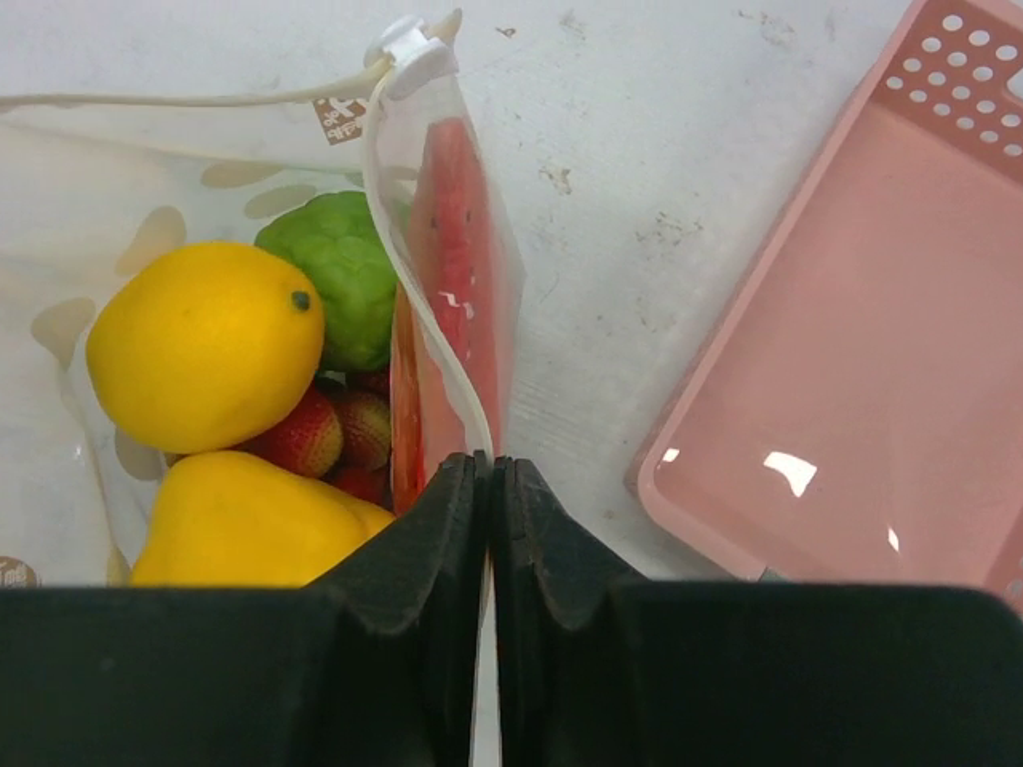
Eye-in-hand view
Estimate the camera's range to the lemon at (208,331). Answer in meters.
About 0.206 m
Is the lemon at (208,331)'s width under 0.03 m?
No
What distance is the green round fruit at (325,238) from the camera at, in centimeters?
About 25.5 cm
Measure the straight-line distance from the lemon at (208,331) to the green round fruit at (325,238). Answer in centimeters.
About 6.6 cm
